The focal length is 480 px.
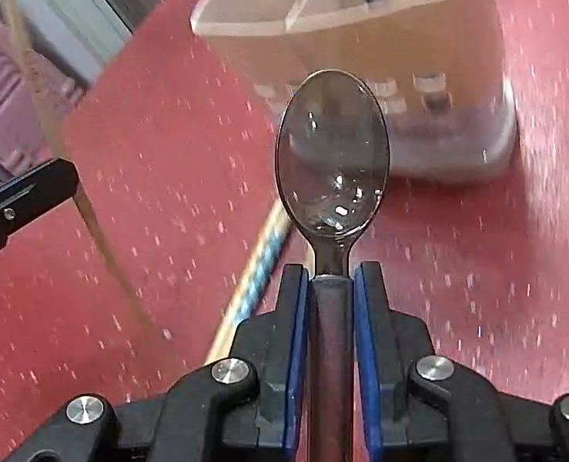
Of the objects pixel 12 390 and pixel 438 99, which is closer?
pixel 438 99

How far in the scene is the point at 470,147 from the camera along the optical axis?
0.804 ft

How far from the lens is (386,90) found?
0.737 feet

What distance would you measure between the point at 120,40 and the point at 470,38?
48.01 inches

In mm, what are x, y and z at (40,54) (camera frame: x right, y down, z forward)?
(-847, -565, 1382)

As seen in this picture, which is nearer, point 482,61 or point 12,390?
point 482,61

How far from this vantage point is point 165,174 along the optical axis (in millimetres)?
409

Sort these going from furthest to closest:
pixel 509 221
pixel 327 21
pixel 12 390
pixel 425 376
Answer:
pixel 12 390 → pixel 509 221 → pixel 327 21 → pixel 425 376

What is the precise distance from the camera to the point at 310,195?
12.9 centimetres

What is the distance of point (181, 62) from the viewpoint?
1.671 feet

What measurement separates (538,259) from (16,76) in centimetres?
157.8

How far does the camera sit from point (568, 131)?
0.809ft

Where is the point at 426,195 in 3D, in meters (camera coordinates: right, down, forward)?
(0.085, -0.020, 0.276)

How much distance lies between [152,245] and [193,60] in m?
0.240

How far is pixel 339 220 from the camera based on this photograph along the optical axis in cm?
12.8

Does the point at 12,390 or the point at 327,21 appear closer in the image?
the point at 327,21

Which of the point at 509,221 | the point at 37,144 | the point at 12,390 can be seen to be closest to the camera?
the point at 509,221

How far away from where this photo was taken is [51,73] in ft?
4.644

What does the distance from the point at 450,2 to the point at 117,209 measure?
34.0cm

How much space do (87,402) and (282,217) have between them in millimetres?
244

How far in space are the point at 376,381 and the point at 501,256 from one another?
0.603 feet

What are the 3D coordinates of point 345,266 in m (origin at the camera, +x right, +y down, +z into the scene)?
(0.016, 0.010, 0.125)

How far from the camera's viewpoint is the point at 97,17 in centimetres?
112.0
